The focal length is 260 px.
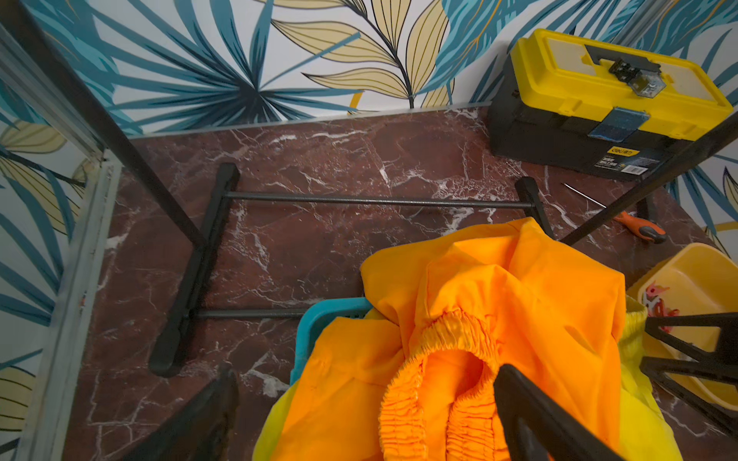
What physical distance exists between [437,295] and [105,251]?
485mm

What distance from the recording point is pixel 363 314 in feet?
0.958

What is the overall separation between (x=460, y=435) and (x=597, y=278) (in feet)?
0.571

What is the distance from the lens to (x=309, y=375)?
0.237m

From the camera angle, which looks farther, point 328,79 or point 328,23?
point 328,79

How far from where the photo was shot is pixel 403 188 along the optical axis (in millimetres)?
507

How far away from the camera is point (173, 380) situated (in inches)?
12.75

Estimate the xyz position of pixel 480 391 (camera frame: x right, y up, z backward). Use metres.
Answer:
(0.092, -0.125, -0.211)

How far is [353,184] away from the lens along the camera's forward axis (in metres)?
0.497

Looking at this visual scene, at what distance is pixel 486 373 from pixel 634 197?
0.304 metres

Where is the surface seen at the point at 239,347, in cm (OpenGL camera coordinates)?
(-17.4, -14.9, -34.8)

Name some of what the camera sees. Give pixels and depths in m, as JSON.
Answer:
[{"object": "orange waistband", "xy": [438, 358], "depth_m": 0.227}]

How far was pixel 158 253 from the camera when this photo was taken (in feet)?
1.293

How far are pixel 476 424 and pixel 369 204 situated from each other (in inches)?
13.30

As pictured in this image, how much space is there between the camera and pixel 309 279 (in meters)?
0.402

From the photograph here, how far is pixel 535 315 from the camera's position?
19.7cm

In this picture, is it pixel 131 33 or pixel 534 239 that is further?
pixel 131 33

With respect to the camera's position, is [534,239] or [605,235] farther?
[605,235]
